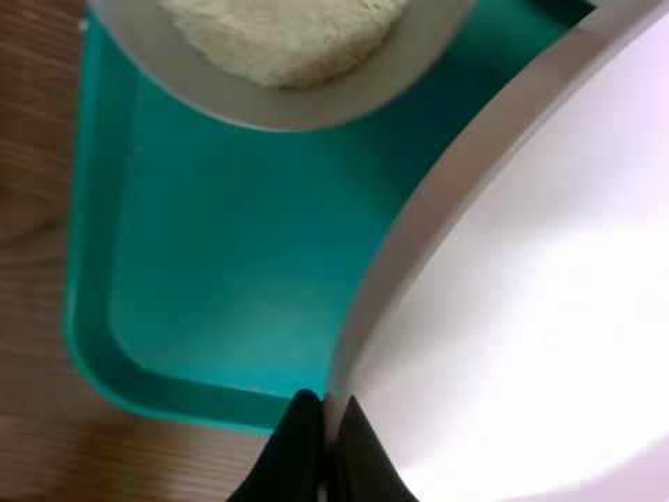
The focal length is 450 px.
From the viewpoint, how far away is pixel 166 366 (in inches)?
9.00

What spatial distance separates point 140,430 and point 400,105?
0.707ft

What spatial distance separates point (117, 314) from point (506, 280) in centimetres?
18.1

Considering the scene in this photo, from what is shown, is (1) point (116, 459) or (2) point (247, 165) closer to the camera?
(2) point (247, 165)

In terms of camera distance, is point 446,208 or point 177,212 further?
point 177,212

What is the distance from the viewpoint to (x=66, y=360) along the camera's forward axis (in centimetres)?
22.4

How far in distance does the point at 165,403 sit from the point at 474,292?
0.179 metres

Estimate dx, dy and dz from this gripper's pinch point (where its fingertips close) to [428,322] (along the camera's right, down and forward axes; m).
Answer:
(0.024, -0.018, 0.008)

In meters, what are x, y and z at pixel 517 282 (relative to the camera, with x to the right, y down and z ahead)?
(0.045, 0.008, 0.113)

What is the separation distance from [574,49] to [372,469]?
67 mm

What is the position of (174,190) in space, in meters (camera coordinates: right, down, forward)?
(-0.069, -0.026, 0.195)

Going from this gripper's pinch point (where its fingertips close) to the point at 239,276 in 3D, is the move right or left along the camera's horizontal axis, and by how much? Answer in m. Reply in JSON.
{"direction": "left", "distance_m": 0.042}

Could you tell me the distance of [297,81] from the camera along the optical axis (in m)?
0.172

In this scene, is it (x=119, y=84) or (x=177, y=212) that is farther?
(x=177, y=212)

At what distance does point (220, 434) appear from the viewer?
252mm

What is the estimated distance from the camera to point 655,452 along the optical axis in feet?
0.546

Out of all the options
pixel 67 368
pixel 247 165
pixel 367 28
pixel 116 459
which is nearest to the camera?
pixel 367 28

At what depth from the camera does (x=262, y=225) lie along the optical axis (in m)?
0.205

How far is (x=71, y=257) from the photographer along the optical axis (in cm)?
18.7

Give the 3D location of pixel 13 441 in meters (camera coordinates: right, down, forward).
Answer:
(-0.175, 0.104, 0.240)

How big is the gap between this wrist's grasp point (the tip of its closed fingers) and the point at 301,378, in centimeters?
14.9

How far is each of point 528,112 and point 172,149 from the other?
0.518ft

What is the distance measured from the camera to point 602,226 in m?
0.116

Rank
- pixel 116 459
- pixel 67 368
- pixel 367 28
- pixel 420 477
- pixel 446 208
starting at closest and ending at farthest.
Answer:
pixel 446 208 → pixel 420 477 → pixel 367 28 → pixel 67 368 → pixel 116 459

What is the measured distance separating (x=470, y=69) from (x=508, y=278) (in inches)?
4.46

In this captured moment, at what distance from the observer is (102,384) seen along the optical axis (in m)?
0.210

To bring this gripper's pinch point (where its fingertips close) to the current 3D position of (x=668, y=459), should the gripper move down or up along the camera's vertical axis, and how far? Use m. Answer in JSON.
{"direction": "down", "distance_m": 0.042}
